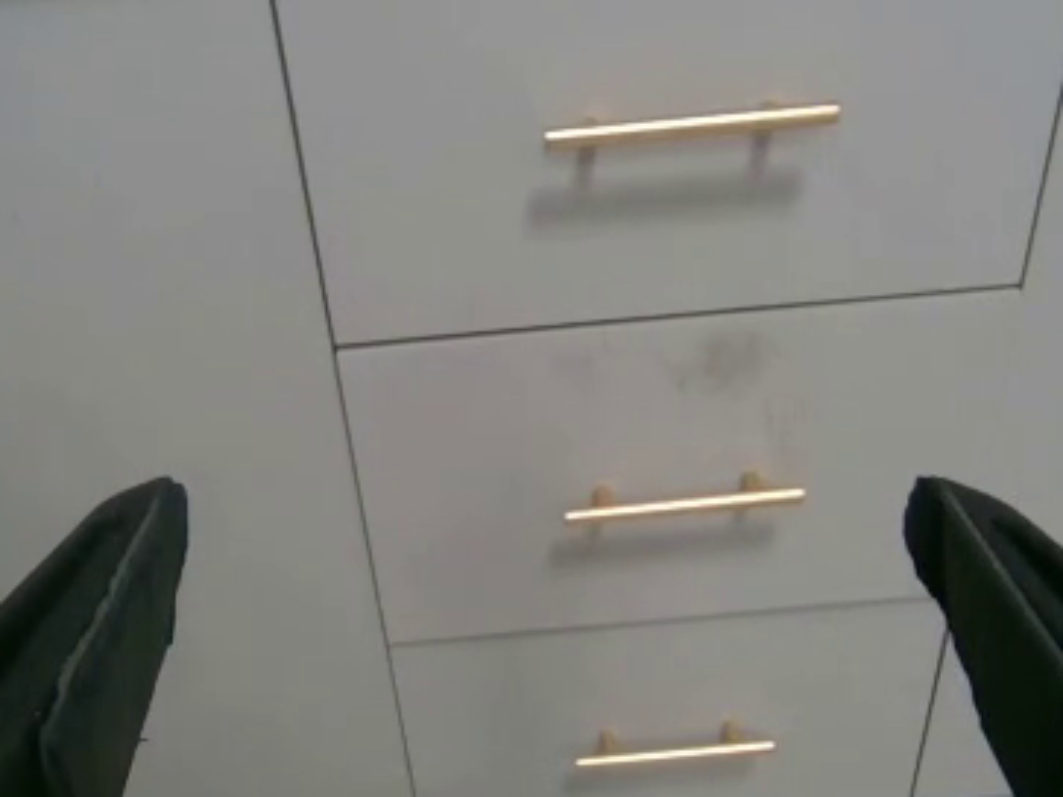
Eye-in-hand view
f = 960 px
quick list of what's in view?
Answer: white drawers, gold bar handles, dark gripper fingers, plain white panels
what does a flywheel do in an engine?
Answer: stores rotational energy to smooth out speed
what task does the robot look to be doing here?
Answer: probably opening or closing a drawer
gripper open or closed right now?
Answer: The gripper is open.
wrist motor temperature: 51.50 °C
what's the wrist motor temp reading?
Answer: 51.50 °C
Work out how long the drawers at pixel (x=680, y=438) is.
Answer: 41.6 cm
